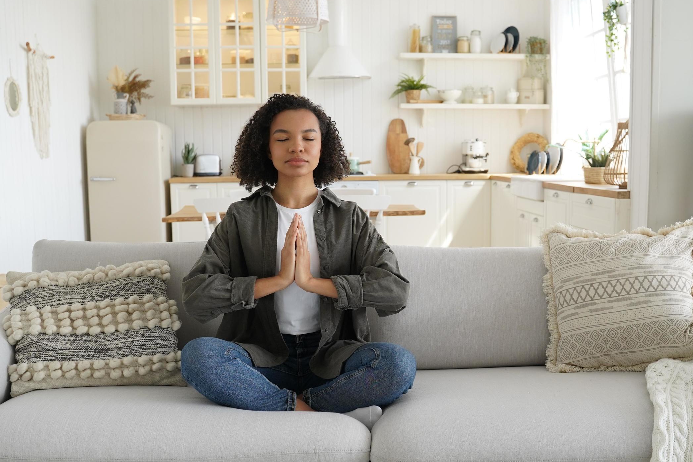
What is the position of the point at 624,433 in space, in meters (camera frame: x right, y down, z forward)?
(0.61, 0.45, 1.67)

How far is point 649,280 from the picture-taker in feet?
6.72

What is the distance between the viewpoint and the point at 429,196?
6339 mm

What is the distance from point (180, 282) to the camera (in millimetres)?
2288

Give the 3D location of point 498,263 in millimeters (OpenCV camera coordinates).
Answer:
(454, 98, 2303)

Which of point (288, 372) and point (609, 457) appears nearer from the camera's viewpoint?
point (609, 457)

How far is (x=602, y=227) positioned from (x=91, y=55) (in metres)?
4.36

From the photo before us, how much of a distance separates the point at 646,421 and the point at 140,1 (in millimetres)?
5879

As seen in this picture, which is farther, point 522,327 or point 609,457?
point 522,327

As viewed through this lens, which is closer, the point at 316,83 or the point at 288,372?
the point at 288,372

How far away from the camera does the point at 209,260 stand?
2057 mm

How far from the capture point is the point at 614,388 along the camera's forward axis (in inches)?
73.2

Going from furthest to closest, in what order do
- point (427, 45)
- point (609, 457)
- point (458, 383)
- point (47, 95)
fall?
point (427, 45)
point (47, 95)
point (458, 383)
point (609, 457)

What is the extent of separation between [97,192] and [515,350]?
4542 mm

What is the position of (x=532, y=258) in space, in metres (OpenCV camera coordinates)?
(0.56, 0.08, 2.31)

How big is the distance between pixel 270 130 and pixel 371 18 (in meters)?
4.70

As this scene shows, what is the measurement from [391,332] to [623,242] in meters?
0.70

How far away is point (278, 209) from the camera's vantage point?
217 cm

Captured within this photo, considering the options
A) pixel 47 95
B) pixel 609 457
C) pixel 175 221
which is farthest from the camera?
pixel 47 95

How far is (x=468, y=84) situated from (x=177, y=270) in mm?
4864

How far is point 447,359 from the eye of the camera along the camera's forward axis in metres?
2.24

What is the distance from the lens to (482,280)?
2278mm

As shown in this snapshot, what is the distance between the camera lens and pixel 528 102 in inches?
258
